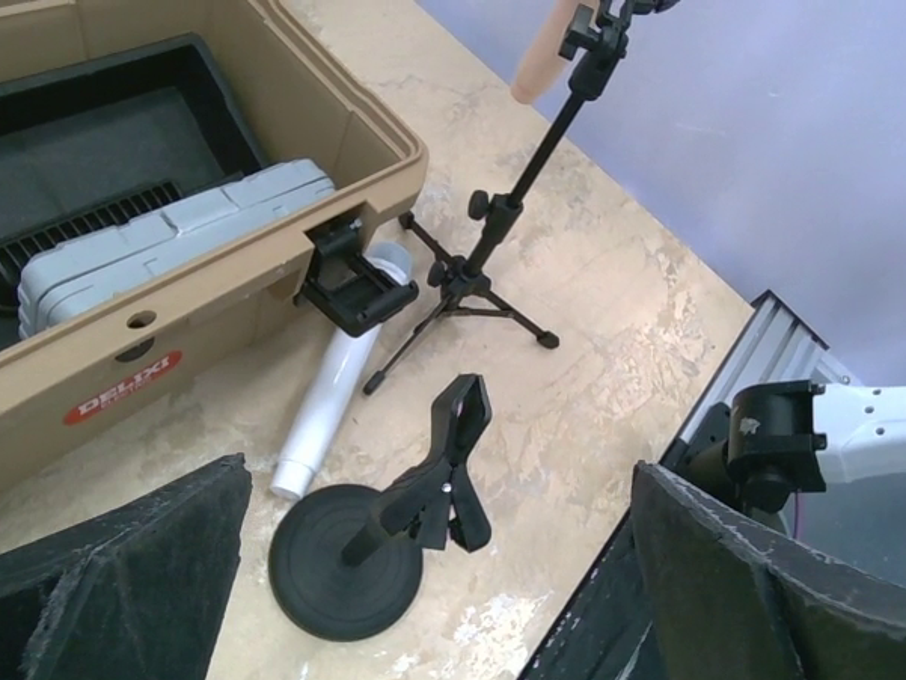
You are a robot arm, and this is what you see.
the small knob seen at (477, 210) forward offset from the gripper tips along the gripper's pointing direction (centimetres)	33.5
the small knob seen at (477, 210) sideways distance from gripper (centimetres; count left as positive)	-1.0
